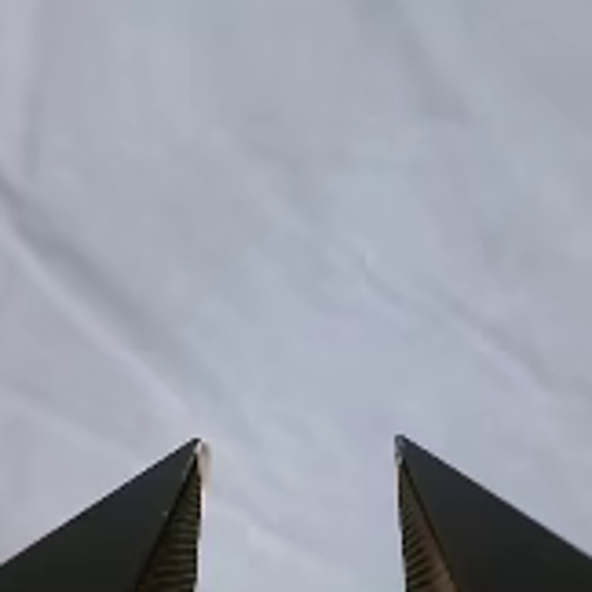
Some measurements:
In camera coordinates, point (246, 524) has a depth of 37 cm.
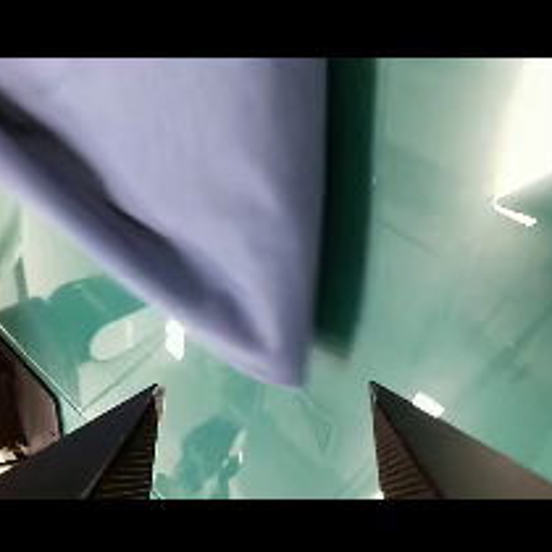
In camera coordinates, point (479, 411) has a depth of 22 cm.
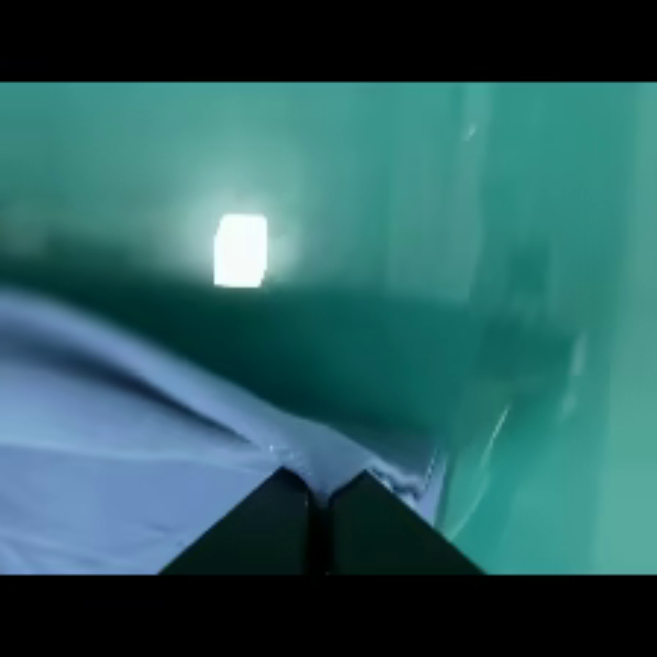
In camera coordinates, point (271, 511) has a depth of 13 cm.
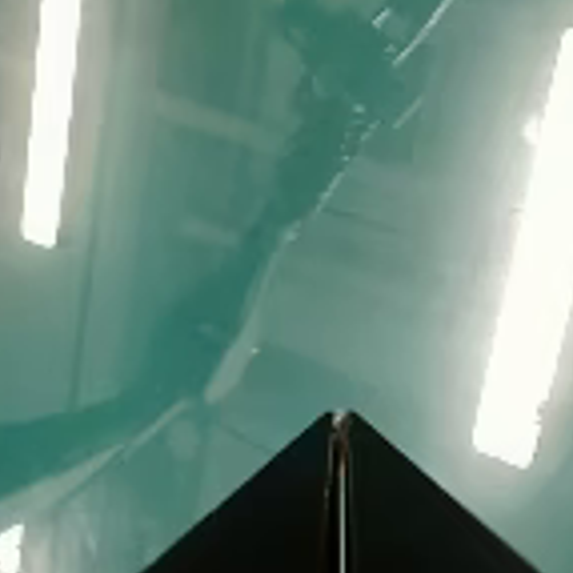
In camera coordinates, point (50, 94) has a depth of 51 cm.
